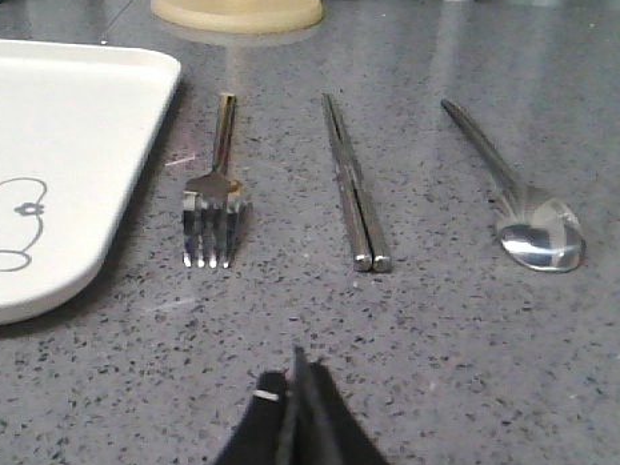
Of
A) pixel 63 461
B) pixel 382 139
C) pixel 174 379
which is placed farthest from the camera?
pixel 382 139

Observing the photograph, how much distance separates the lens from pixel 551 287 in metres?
0.254

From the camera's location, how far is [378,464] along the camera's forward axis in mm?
82

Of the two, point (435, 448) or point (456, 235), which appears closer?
point (435, 448)

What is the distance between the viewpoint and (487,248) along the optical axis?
27.4 cm

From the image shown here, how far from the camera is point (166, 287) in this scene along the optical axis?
0.771 ft

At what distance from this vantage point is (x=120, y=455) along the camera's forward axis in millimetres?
172

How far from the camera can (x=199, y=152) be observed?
1.088ft

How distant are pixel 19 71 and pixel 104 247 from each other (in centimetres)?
23.2

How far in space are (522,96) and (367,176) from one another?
168 mm

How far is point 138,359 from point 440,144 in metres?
0.220

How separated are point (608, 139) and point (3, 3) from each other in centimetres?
47.7

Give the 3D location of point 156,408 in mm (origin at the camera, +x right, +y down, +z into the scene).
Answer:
(-44, 51, 187)

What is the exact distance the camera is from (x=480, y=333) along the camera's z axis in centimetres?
22.6

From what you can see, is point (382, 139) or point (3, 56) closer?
point (382, 139)

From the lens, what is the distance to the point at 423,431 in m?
0.188

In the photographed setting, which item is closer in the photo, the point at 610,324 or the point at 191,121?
the point at 610,324

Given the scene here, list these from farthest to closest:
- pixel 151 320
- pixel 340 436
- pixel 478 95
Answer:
1. pixel 478 95
2. pixel 151 320
3. pixel 340 436

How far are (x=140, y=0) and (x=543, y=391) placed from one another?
51.0 cm

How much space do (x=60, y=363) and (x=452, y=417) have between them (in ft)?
0.389

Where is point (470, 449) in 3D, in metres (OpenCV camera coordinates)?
(0.044, 0.060, 0.184)

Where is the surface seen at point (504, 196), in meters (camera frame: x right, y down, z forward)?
(0.092, -0.017, 0.315)

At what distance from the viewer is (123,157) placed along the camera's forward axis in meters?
0.317
